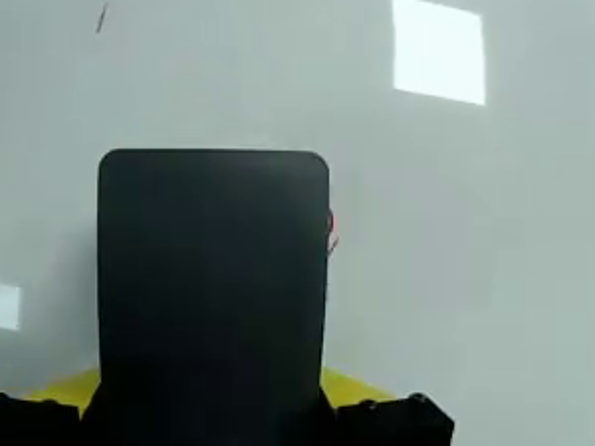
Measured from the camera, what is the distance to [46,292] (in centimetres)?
14.8

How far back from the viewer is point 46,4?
143 mm

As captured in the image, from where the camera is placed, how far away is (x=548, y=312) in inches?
6.76

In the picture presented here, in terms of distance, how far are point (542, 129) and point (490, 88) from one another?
0.033m

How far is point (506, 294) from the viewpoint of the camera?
169 mm

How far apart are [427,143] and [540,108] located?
0.067 metres

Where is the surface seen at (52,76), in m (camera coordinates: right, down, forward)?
(-0.099, -0.063, 0.145)

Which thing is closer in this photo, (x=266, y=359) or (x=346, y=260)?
(x=266, y=359)

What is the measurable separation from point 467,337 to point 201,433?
0.127 metres

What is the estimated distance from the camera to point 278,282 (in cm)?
8.5

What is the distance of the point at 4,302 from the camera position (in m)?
0.146

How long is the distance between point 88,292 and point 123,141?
0.063m

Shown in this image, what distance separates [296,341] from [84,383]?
0.171 feet

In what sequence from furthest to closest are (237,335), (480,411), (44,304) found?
1. (480,411)
2. (44,304)
3. (237,335)

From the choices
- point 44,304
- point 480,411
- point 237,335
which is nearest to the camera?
point 237,335

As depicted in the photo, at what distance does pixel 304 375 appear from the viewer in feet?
0.286

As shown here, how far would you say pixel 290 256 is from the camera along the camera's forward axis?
86 millimetres

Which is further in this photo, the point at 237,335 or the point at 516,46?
the point at 516,46

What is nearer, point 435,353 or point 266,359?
point 266,359

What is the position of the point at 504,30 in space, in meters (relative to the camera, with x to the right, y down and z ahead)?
(0.102, -0.086, 0.164)

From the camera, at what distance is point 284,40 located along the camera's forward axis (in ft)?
0.507

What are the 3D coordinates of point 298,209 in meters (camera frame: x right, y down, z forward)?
(0.000, -0.003, 0.086)

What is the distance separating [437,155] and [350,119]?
0.128ft
